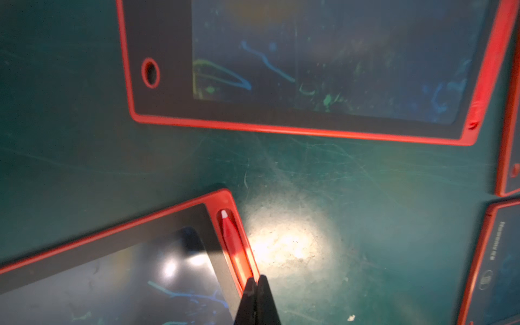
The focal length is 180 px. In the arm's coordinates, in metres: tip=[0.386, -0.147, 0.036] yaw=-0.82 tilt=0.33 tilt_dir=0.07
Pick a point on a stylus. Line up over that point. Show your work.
Stylus: at (232, 239)
Spot straight below the gripper: (250, 254)
Offset right in the picture ≈ -0.011 m
Offset up in the picture ≈ 0.012 m
Picture right, in the arm's axes = (cos(yaw), sin(yaw)) = (cos(-0.82), sin(-0.82)) = (0.682, -0.731)
Picture up, in the arm's axes = (-sin(yaw), cos(yaw)) = (0.731, 0.682)
Move = offset right · picture right + offset up · picture up = -0.011 · (0.682, -0.731) + 0.012 · (0.731, 0.682) = (0.001, 0.016) m
Target = tip + move = (0.386, -0.147) + (0.001, 0.016) = (0.387, -0.131) m
Length of the move = √(0.001² + 0.016²) = 0.016 m
Lined up before moving (within 0.02 m)? 0.016 < 0.02, so yes
